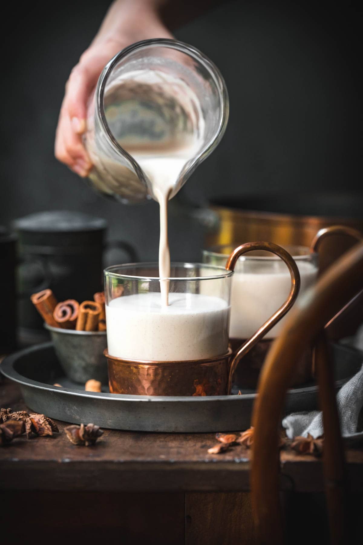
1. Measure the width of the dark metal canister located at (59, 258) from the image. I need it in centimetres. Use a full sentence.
The real-world width of the dark metal canister located at (59, 258) is close to 8.1 cm.
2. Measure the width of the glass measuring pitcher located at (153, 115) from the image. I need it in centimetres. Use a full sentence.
The real-world width of the glass measuring pitcher located at (153, 115) is close to 9.7 cm.
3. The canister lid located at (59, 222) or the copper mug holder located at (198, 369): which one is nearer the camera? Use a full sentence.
In the depth comparison of the canister lid located at (59, 222) and the copper mug holder located at (198, 369), the closer one is the copper mug holder.
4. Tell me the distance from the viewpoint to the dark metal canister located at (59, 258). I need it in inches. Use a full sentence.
The distance between the lens and the dark metal canister located at (59, 258) is 30.2 in.
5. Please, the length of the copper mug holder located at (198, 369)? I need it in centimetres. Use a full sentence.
The length of the copper mug holder located at (198, 369) is about 13.8 cm.
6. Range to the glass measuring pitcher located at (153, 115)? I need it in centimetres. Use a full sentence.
Measured from the camera, the glass measuring pitcher located at (153, 115) is 68.6 cm away.
